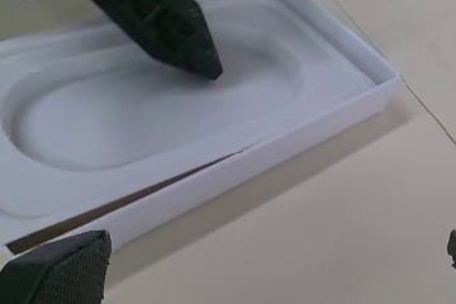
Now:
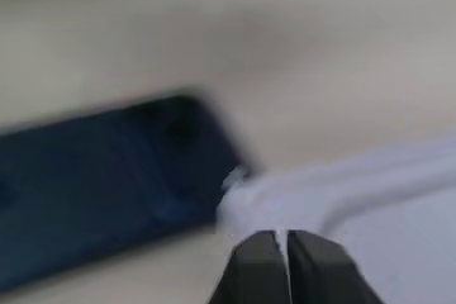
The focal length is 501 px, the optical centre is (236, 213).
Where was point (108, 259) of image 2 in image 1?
out of view
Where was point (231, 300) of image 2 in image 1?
on the gripper
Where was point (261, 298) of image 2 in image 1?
on the gripper
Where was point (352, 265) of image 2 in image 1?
on the gripper
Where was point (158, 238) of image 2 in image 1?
out of view
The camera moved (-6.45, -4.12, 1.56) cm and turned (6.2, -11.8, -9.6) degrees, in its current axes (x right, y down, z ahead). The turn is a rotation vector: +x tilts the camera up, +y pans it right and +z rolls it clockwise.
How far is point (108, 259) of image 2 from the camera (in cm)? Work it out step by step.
In image 1: out of view, so can't triangulate
Depth ≈ 19.0 cm
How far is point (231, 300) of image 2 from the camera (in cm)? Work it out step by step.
In image 1: it moves with the camera, so can't triangulate
Depth ≈ 7.2 cm
